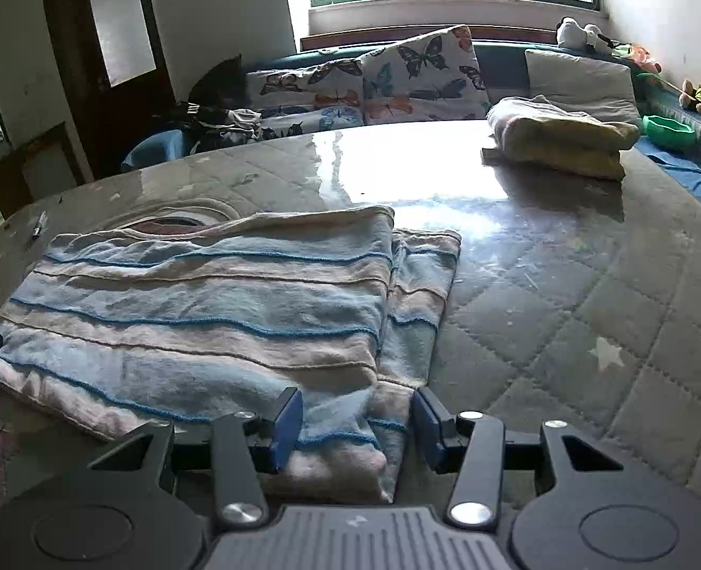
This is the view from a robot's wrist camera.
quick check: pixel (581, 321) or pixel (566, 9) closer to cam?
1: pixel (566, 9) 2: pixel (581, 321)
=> 2
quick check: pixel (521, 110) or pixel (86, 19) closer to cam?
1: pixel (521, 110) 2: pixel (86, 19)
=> 1
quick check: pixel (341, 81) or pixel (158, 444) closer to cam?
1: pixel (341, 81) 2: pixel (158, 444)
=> 2
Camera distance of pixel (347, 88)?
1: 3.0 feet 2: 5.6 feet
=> 2
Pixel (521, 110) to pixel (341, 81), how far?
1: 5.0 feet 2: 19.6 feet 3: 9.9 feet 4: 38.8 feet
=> 1
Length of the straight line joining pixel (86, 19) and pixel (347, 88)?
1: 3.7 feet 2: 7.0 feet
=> 2
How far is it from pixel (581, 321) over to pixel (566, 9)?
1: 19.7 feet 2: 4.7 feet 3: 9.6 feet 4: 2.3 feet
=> 3
